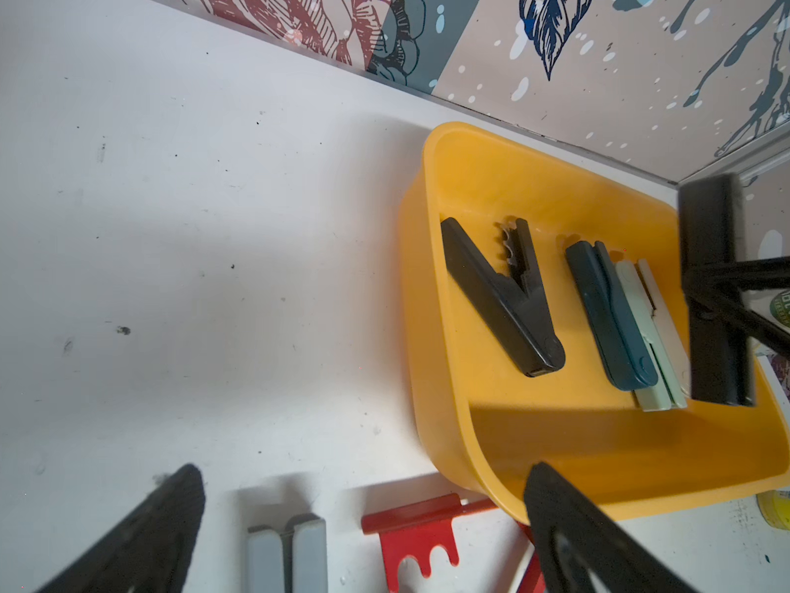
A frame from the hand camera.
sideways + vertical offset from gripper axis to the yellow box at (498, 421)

right by 10.3 centimetres; down by 10.9 centimetres

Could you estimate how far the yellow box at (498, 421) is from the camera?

25.2 centimetres

